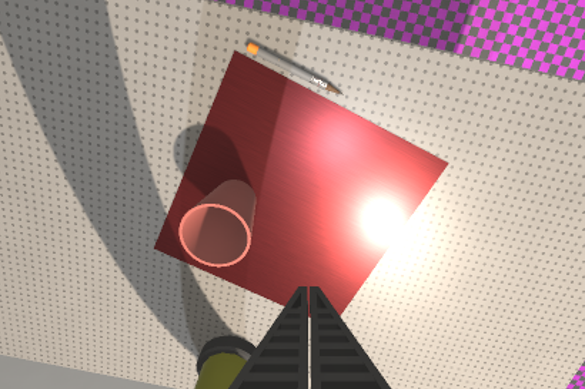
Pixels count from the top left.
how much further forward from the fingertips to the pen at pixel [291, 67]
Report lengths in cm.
27.0 cm
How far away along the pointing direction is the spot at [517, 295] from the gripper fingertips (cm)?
27.4 cm
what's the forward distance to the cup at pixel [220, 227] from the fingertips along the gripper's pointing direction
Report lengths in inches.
10.1 in
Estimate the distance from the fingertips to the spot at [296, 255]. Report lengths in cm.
32.9 cm
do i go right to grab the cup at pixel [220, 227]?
no
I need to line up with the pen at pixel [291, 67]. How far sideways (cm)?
left: 1.6 cm
